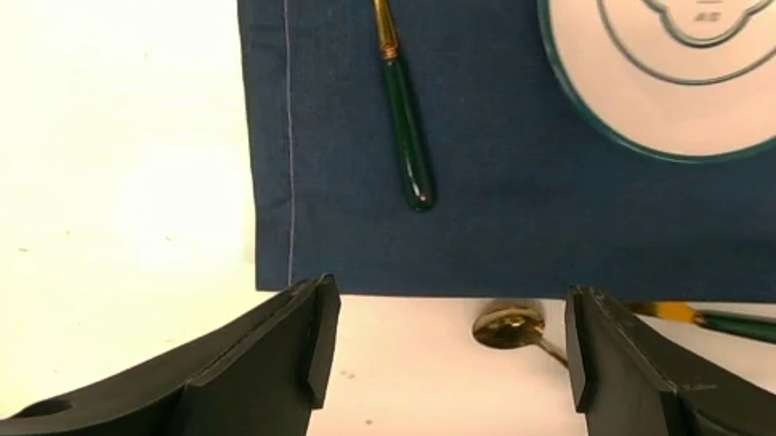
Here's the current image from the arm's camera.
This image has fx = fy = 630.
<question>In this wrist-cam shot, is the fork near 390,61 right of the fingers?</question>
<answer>No.</answer>
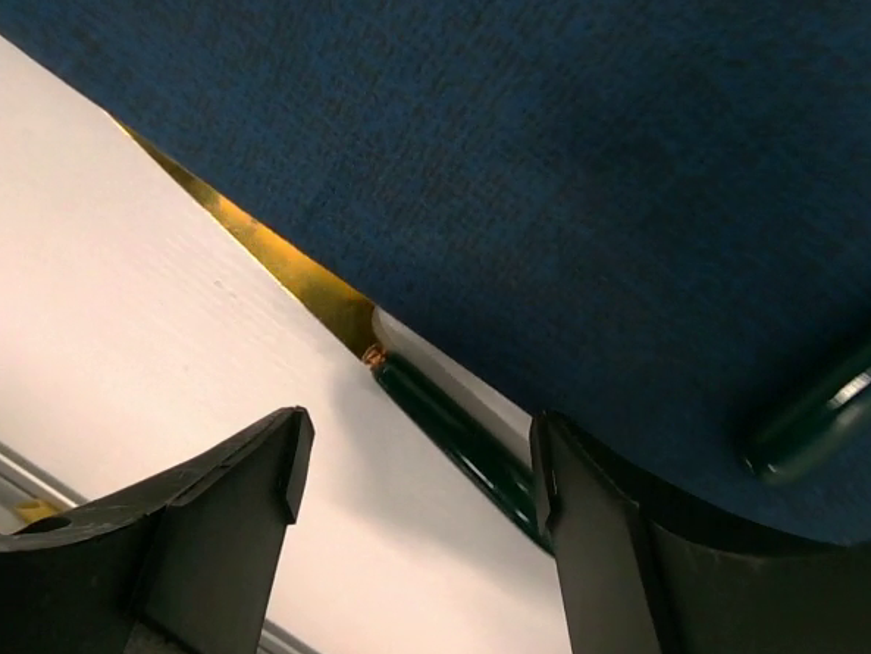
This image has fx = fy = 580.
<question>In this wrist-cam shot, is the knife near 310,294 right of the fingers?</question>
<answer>No.</answer>
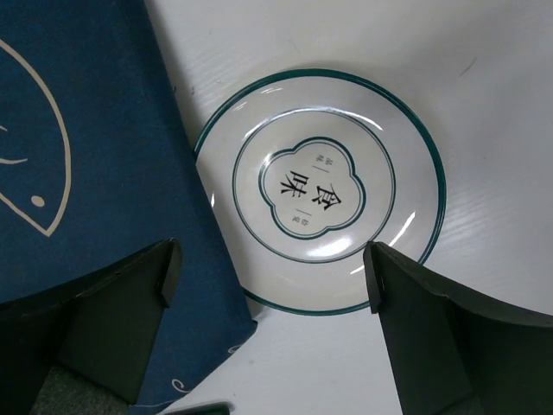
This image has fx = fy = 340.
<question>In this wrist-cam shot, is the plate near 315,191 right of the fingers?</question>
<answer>Yes.</answer>
